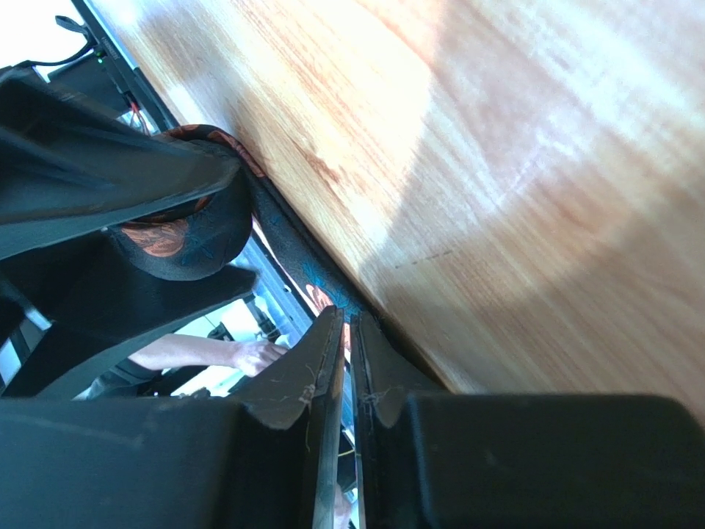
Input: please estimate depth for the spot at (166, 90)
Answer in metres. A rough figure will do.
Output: 0.31 m, roughly.
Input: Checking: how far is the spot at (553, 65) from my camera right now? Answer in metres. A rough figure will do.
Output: About 0.04 m.
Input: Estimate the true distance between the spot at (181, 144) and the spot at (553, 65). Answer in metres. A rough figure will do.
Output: Looks like 0.14 m.
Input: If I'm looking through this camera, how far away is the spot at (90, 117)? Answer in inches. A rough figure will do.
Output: Roughly 6 in from the viewpoint.
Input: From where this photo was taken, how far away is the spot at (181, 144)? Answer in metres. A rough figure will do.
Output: The spot at (181, 144) sits about 0.16 m away.
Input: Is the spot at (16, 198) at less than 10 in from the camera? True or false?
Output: True.
